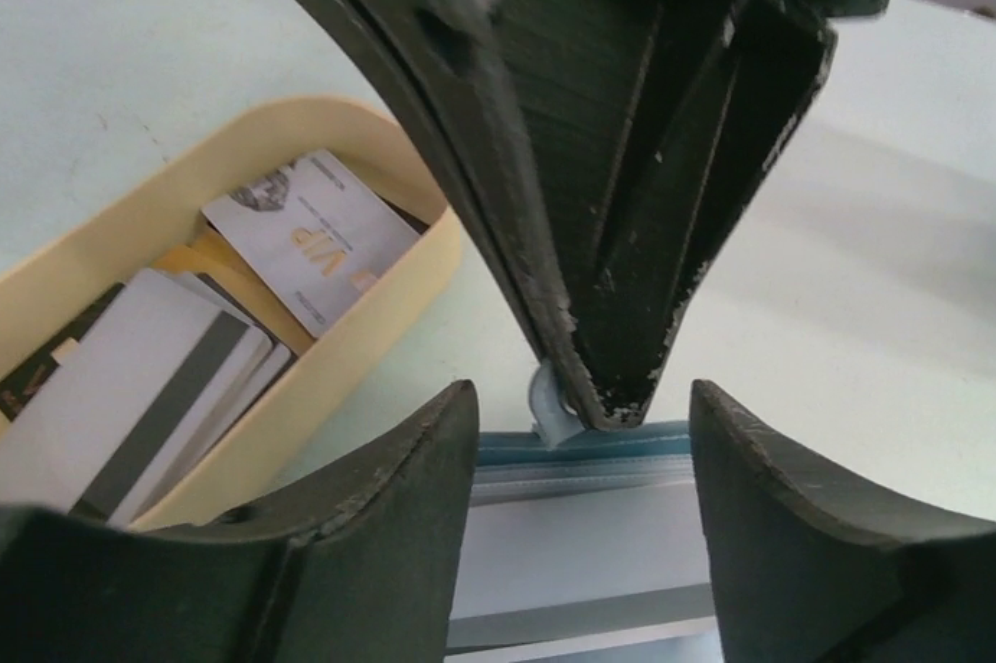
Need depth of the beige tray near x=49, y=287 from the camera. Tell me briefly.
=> I'd estimate 20.6 centimetres.
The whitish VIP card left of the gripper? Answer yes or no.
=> Yes.
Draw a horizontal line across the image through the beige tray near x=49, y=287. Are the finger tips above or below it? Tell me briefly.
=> In the image, the finger tips are below the beige tray near x=49, y=287.
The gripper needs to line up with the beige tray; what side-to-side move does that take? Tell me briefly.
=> For the beige tray: 18.0 centimetres left.
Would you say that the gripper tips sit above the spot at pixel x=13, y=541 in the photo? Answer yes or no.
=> Yes.
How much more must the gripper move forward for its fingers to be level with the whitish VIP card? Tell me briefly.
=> Roughly 10.2 centimetres.
